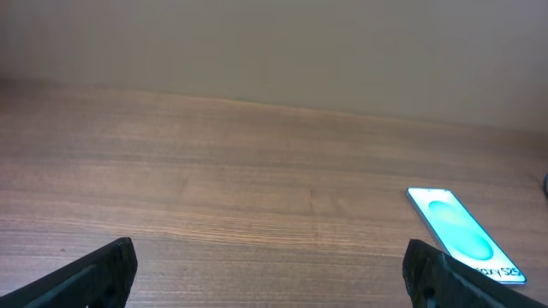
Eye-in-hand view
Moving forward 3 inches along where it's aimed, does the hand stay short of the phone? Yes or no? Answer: Yes
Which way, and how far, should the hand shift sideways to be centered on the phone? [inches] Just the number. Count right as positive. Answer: 8.8
